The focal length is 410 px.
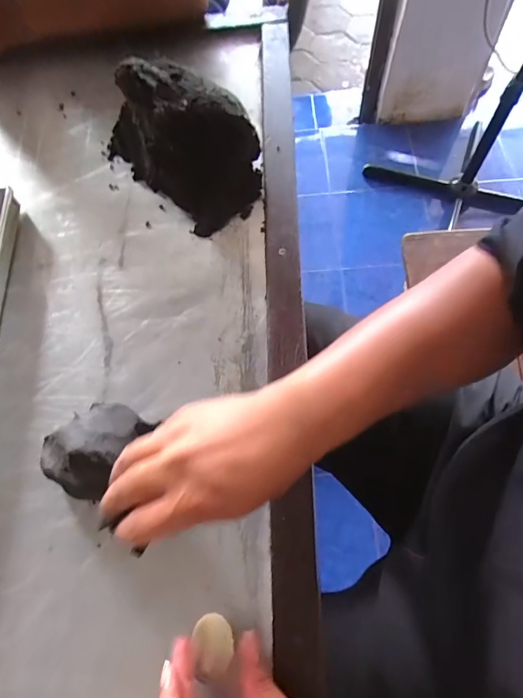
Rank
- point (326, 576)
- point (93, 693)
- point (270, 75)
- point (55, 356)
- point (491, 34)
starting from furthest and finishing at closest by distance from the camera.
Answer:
point (491, 34) > point (326, 576) > point (270, 75) > point (55, 356) > point (93, 693)

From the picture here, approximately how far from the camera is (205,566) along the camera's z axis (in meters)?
0.333

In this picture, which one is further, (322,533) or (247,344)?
(322,533)

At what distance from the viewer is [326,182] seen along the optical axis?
1.346m

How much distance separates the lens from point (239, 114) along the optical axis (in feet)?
1.387

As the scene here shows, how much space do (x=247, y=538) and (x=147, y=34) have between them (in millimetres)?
630

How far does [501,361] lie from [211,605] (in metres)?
0.307

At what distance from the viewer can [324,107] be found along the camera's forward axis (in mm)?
1643

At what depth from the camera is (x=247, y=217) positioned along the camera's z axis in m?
0.464

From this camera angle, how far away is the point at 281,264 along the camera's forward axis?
0.425 m

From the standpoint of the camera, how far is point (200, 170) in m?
0.446

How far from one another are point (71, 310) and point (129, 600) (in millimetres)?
279

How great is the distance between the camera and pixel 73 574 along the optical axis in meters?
0.344

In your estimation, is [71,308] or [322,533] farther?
[322,533]

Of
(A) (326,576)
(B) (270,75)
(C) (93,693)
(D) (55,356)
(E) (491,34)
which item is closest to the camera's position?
(C) (93,693)

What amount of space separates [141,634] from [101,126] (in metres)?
0.552

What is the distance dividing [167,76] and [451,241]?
1.691 ft

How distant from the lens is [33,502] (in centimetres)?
36.6

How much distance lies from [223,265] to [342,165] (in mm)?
1114

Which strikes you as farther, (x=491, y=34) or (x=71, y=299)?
(x=491, y=34)

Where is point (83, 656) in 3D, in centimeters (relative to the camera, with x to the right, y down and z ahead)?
(-13.7, 23.6, 31.8)

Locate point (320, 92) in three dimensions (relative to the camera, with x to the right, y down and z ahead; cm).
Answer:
(22.8, -100.0, 161.5)

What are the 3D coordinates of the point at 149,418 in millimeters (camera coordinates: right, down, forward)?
(-104, 64, 385)
